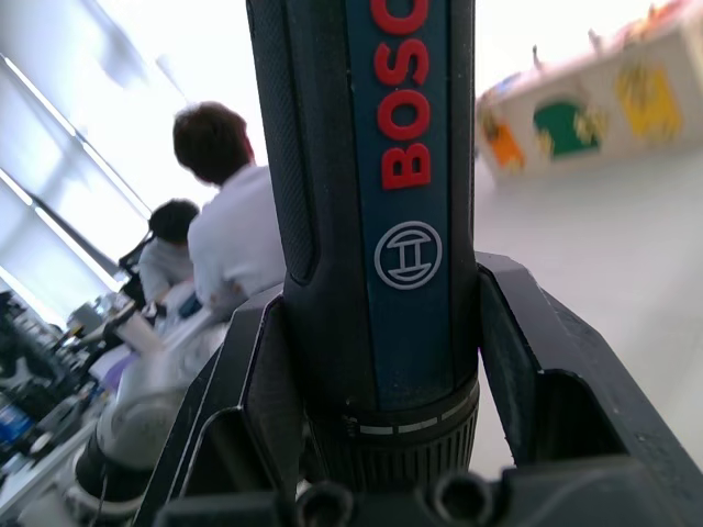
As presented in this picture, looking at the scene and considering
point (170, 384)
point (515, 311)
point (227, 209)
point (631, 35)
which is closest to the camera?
point (515, 311)

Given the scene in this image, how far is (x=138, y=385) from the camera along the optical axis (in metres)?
0.286

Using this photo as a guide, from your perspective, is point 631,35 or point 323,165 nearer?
point 323,165

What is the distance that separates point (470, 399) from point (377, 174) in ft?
0.168

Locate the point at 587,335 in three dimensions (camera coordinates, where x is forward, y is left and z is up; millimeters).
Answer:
(63, -35, -11)

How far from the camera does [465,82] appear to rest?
63mm

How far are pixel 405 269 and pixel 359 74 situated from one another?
0.099 feet

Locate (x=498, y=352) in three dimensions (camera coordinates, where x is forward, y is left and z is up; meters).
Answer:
(0.073, -0.025, -0.016)

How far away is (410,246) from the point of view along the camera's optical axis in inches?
2.68

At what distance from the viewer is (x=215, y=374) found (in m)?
0.065

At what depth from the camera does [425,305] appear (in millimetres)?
73

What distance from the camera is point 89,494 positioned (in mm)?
306

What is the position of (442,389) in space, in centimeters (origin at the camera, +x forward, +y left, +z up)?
(8.0, -1.7, -2.4)

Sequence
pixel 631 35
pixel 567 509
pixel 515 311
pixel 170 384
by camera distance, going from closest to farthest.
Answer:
pixel 567 509 < pixel 515 311 < pixel 170 384 < pixel 631 35

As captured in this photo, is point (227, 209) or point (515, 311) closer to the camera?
point (515, 311)

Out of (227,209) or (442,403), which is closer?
(442,403)

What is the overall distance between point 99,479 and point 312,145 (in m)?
0.343

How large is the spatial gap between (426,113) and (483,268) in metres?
0.032

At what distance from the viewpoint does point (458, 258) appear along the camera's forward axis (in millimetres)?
72

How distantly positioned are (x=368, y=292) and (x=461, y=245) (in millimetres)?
18

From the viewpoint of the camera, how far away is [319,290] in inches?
2.83

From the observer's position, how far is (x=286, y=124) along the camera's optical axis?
6.5 centimetres

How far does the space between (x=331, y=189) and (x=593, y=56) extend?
49.9 centimetres
